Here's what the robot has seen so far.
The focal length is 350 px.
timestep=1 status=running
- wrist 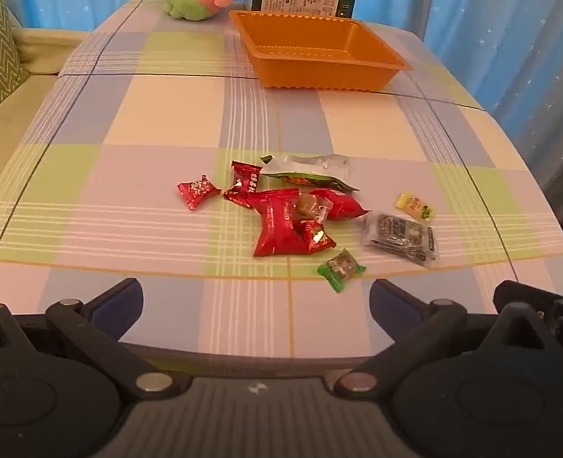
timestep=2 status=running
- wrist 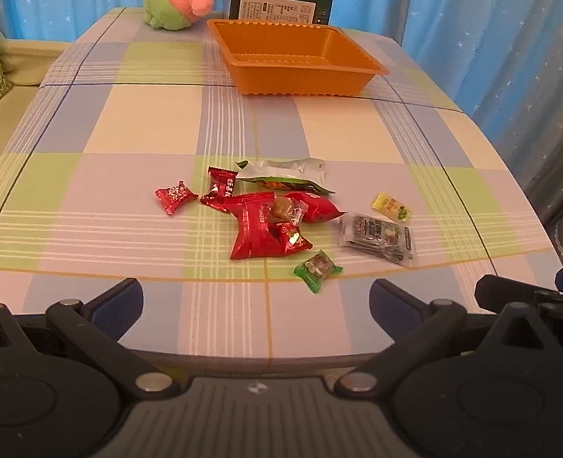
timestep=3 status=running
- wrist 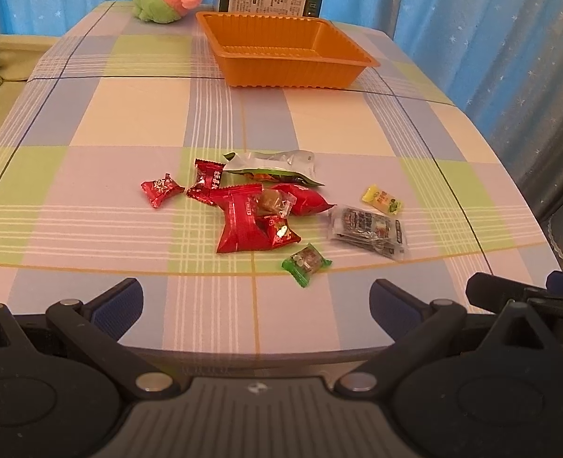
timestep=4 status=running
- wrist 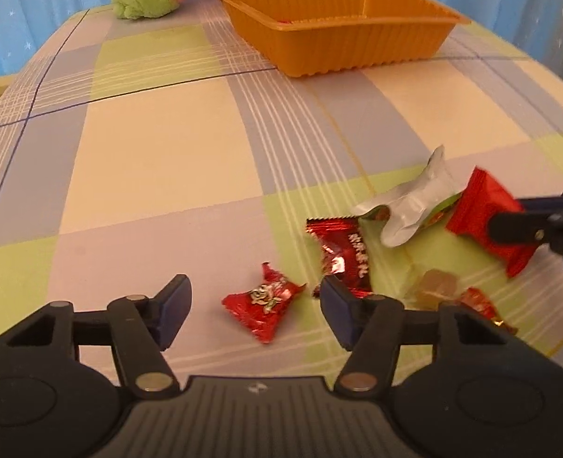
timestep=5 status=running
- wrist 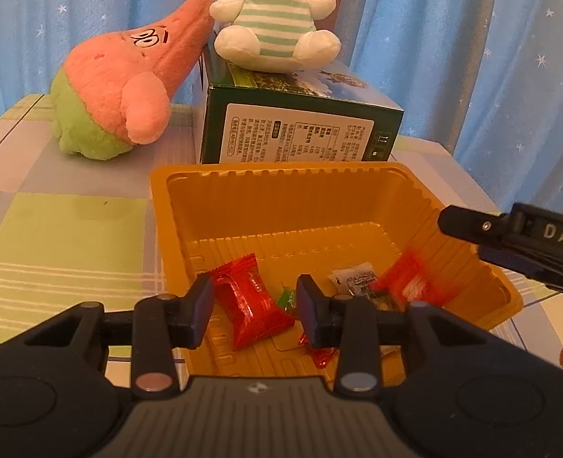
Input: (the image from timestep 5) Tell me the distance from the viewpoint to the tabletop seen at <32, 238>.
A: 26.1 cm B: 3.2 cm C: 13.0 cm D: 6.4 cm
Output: A
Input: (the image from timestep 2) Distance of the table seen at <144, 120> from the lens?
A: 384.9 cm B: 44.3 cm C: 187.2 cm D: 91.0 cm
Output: B
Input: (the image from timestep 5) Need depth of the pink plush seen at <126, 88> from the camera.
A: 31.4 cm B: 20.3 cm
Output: A
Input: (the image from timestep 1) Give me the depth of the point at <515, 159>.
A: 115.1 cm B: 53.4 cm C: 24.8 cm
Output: B
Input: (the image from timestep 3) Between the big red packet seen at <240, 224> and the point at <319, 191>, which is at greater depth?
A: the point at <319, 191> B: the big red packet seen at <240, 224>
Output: A
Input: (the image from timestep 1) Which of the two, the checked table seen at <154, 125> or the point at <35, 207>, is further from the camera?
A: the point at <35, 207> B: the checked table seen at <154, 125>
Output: B
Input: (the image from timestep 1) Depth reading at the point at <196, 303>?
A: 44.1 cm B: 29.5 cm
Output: B
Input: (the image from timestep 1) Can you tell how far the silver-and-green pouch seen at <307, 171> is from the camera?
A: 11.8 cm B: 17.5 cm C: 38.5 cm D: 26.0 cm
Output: C
